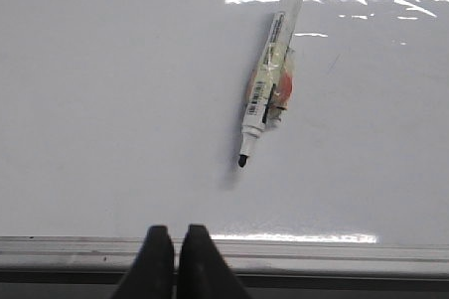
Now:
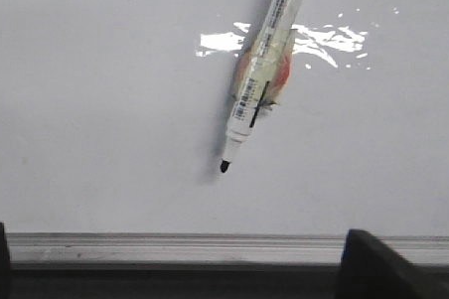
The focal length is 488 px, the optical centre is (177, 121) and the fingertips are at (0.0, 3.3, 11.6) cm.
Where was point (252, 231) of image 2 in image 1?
[273, 238]
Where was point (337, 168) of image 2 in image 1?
[346, 175]
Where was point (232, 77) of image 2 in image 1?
[243, 93]
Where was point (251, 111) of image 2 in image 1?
[262, 108]
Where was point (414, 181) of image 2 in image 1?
[422, 188]
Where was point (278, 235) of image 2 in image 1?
[299, 242]
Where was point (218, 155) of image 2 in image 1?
[235, 157]
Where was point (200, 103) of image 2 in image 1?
[217, 117]
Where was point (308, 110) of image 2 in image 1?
[313, 123]
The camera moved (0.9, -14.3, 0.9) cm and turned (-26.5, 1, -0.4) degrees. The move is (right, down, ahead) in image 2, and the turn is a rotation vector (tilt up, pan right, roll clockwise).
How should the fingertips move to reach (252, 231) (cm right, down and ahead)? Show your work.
Match in image 1: (273, 238)
Lens distortion: small
Without the rotation = (273, 238) rotated by (26.5, -1, 0.4) degrees = (264, 9)
Parallax in y = 9 - 231 = -222 px
Pixels from centre = 9 - 121 = -112 px
Depth = (focal length * move down - pixels from centre * move ahead) / parallax = (488 * (-14.3) - (-112) * 0.9) / (-222) = (-6978.4 - (-100.8)) / (-222) = -6877.6 / (-222) = 31.0 cm
Right of the camera = (x - centre x) * depth / focal length = (252 - 177) * 31.0 / 488 = 4.8 cm
Down from the camera = (y - centre y) * depth / focal length = (231 - 121) * 31.0 / 488 = 7.0 cm
From the fingertips = (right, down, depth) - fingertips = (4.8, 7.0, 31.0) - (0.0, 3.3, 11.6) = (4.8, 3.7, 19.4) cm
Between the fingers? no
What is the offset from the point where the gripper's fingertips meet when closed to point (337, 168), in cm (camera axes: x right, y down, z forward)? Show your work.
Match in image 1: (346, 175)
Lens distortion: small
Without the rotation = (346, 175) rotated by (26.5, -1, 0.4) degrees = (346, -57)
Parallax in y = -57 - 168 = -225 px
Pixels from centre = -57 - 121 = -178 px
Depth = (focal length * move down - pixels from centre * move ahead) / parallax = (488 * (-14.3) - (-178) * 0.9) / (-225) = (-6978.4 - (-160.2)) / (-225) = -6818.2 / (-225) = 30.3 cm
Right of the camera = (x - centre x) * depth / focal length = (337 - 177) * 30.3 / 488 = 9.9 cm
Down from the camera = (y - centre y) * depth / focal length = (168 - 121) * 30.3 / 488 = 2.9 cm
From the fingertips = (right, down, depth) - fingertips = (9.9, 2.9, 30.3) - (0.0, 3.3, 11.6) = (9.9, -0.4, 18.7) cm
Between the fingers? no
